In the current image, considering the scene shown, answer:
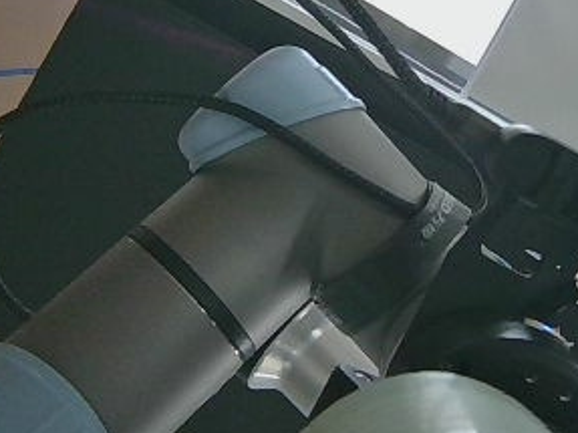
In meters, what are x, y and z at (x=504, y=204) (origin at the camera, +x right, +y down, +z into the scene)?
(0.083, -0.004, 0.358)

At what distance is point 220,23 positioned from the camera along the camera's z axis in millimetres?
2105

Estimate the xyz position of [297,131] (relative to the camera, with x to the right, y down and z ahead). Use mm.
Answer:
(4, -42, 467)

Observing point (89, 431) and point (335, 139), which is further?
point (335, 139)

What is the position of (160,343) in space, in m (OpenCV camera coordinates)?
(-0.054, 0.053, 0.416)

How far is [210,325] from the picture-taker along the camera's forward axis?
42.5cm

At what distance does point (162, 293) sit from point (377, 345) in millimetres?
104

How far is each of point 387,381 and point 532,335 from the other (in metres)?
0.206

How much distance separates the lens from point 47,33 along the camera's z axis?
1.244 metres

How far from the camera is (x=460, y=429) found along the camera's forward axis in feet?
0.472

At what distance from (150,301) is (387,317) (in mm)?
110

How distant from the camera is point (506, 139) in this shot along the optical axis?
347 mm

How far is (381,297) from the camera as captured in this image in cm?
44.9

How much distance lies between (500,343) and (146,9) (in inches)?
65.37

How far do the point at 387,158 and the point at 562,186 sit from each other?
0.141 meters

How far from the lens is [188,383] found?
1.388 ft

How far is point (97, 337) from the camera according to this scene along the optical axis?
1.358ft

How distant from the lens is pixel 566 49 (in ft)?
7.867

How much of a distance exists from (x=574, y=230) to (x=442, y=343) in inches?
2.64
